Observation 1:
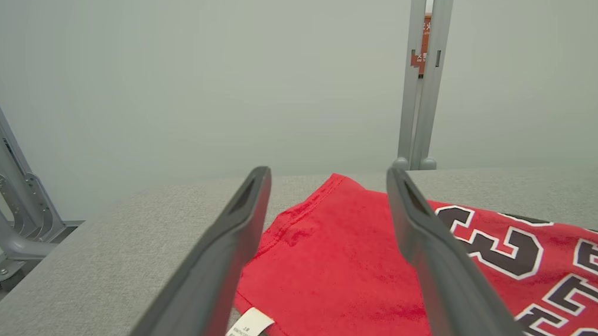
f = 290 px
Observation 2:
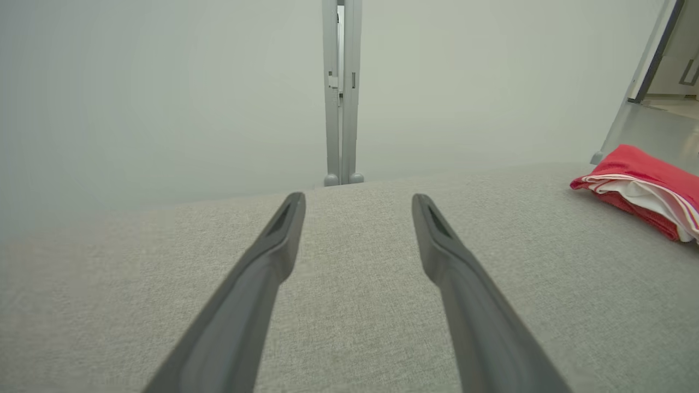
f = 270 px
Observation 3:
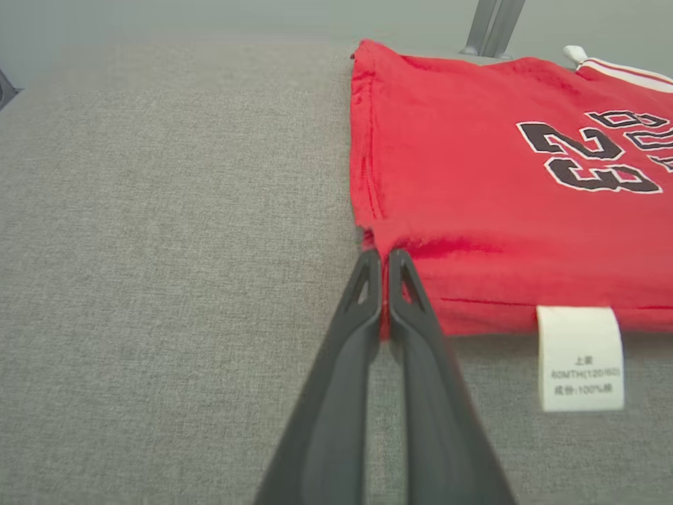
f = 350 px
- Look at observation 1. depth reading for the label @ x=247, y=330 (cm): 22.0
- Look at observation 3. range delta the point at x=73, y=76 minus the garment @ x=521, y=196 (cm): 10.7
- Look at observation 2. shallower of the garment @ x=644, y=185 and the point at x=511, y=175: garment @ x=644, y=185
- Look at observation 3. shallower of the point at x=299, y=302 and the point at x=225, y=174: point at x=299, y=302
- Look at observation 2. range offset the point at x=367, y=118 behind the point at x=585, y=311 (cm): 45.2
